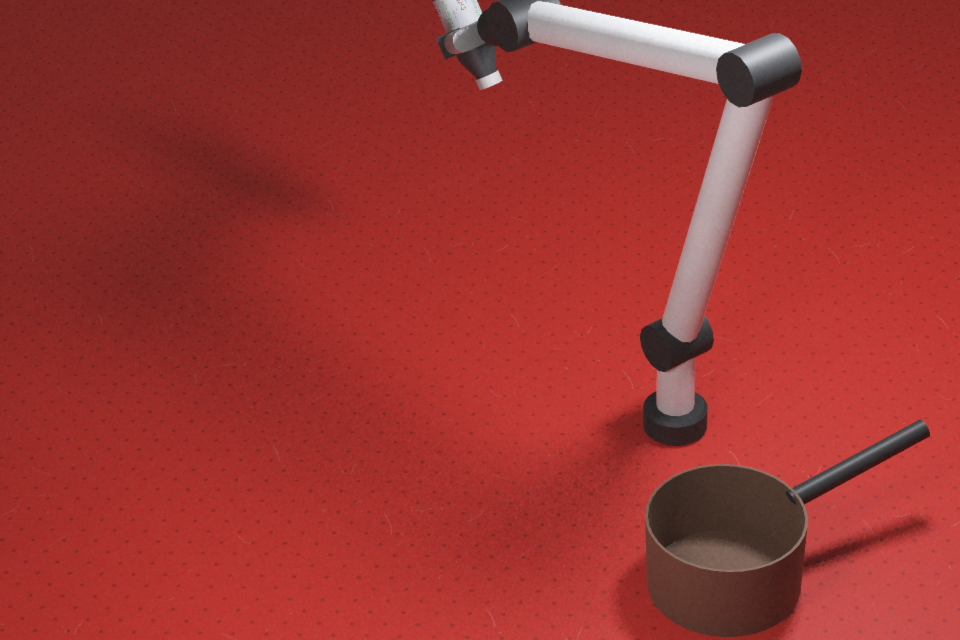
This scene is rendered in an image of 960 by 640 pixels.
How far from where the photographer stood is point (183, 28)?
3.34 meters

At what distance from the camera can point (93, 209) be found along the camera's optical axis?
291.9 cm

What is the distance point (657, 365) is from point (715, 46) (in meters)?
0.44

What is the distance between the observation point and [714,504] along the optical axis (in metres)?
2.31

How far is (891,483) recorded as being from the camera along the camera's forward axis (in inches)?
94.11

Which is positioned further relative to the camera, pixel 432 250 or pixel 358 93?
pixel 358 93

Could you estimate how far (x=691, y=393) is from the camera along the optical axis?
243.9 centimetres

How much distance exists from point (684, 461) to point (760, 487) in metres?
0.17

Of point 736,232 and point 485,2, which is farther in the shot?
point 485,2

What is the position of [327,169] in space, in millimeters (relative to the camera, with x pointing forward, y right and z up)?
(2980, -215, 213)

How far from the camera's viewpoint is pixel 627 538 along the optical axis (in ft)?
7.66

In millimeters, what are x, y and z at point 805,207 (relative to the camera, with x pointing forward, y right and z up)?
(2854, 440, 152)

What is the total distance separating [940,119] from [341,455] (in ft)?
3.57

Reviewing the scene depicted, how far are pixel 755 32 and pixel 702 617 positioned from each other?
1.31 meters

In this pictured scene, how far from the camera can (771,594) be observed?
2181mm

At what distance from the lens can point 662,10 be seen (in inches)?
130.82

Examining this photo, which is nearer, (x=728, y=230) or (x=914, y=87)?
(x=728, y=230)

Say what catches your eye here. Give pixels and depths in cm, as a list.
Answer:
- bottle (478,55): 252.2 cm
